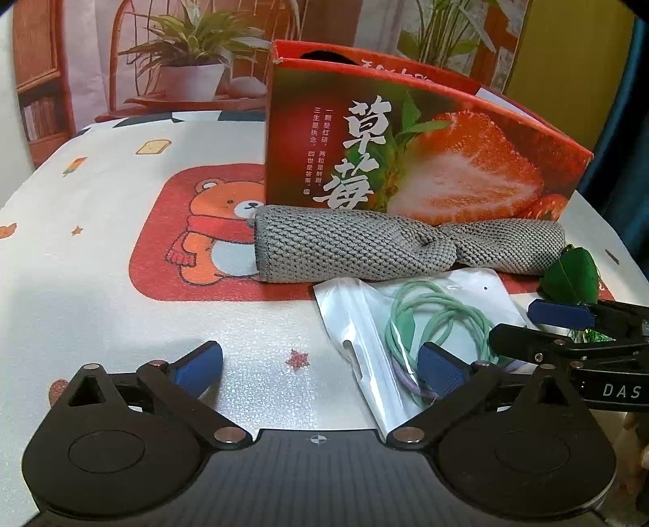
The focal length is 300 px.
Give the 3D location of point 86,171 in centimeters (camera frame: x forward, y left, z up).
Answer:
(26.7, 27.8, 12.2)

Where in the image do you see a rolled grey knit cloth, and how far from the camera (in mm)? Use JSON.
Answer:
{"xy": [405, 247], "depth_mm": 198}

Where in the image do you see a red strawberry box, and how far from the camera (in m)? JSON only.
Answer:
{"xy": [426, 154], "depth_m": 0.186}

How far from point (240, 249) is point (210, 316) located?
0.195 ft

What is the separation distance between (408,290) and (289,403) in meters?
0.106

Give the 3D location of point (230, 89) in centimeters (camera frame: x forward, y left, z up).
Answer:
(52.0, 18.3, 37.7)

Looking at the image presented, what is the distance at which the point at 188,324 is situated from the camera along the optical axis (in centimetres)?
16.3

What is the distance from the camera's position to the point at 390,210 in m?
0.220

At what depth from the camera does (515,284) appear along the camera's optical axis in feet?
0.735

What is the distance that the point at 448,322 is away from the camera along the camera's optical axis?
7.24 inches

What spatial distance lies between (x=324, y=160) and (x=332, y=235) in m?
0.052

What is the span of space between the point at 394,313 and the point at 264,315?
0.078m

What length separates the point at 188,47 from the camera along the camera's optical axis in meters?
0.434

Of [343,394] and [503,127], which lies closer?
[343,394]

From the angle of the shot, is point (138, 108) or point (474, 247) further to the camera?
point (138, 108)

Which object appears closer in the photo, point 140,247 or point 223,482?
point 223,482

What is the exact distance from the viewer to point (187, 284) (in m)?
0.182

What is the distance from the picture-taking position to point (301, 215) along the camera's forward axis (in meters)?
0.175

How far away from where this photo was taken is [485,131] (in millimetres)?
173
